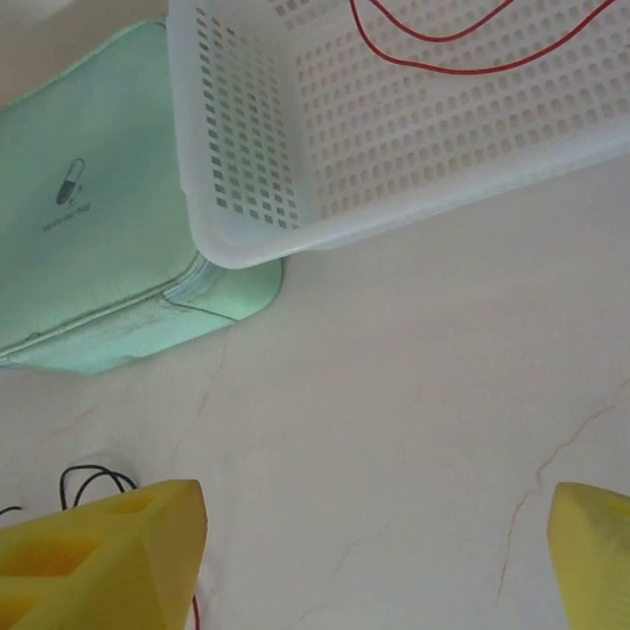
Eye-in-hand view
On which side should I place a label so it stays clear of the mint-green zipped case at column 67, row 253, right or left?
right
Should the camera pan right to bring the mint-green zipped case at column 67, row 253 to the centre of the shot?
no
